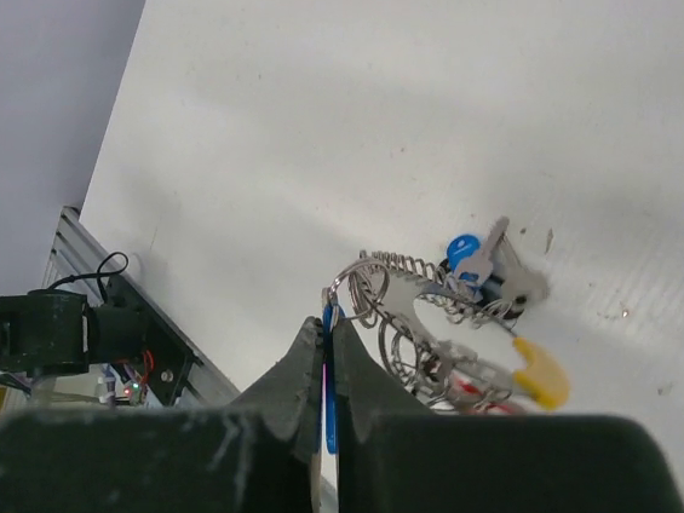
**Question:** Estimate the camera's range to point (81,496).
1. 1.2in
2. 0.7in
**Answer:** 1.

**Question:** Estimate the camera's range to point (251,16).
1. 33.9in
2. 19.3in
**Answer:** 2.

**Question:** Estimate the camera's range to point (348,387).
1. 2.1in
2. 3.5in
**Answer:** 2.

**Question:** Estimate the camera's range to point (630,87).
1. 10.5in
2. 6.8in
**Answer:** 1.

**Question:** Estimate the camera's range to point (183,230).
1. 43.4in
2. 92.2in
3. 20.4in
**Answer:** 3.

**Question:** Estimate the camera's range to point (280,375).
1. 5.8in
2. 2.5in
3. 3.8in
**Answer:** 3.

